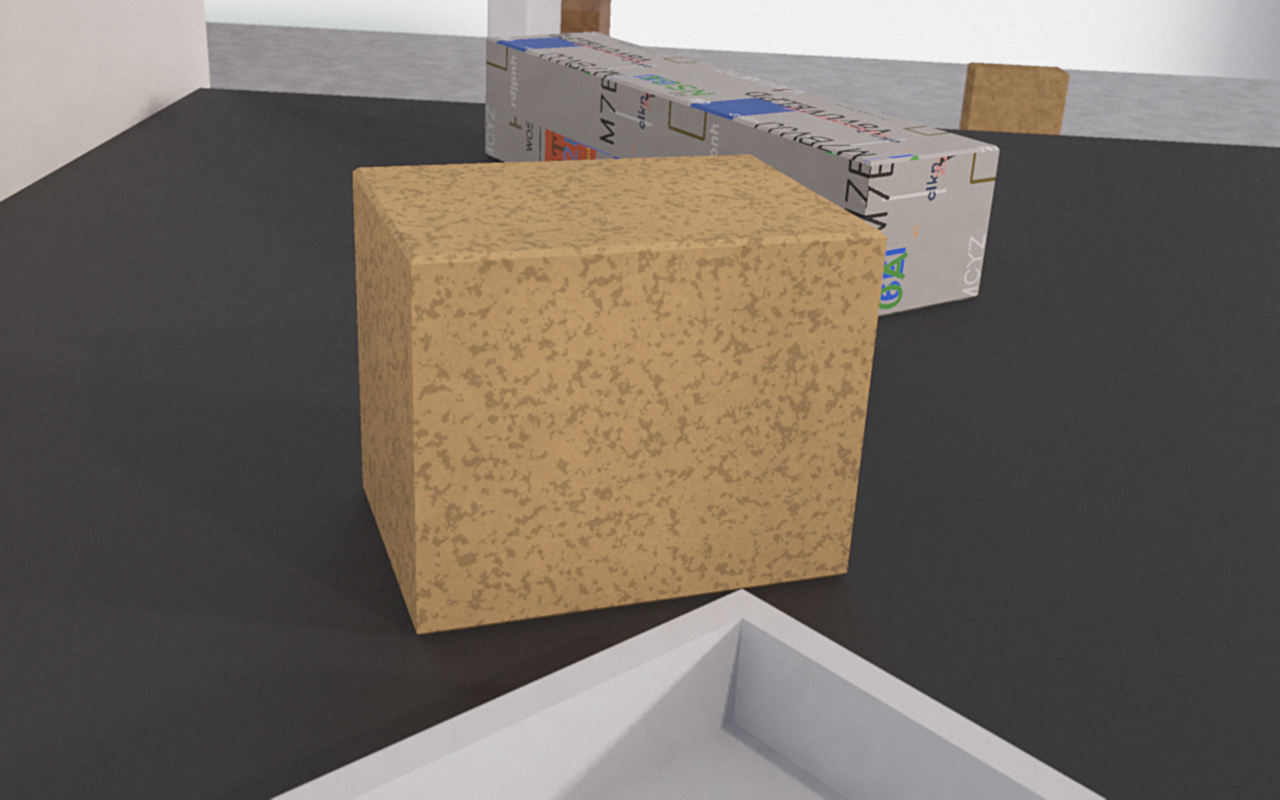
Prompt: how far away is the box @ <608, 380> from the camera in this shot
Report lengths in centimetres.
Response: about 19.0 centimetres

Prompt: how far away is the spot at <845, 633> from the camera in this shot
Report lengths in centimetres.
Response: about 20.2 centimetres

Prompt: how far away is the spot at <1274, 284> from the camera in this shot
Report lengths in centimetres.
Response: about 37.0 centimetres

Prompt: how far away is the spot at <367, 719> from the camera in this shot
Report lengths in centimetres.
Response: about 17.8 centimetres

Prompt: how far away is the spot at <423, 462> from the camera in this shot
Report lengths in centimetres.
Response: about 18.5 centimetres

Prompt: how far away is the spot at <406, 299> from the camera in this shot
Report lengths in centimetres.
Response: about 18.0 centimetres

